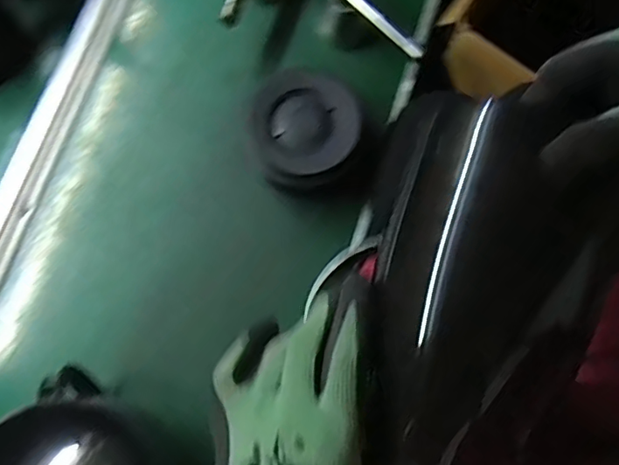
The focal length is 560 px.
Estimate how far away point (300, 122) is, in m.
0.53
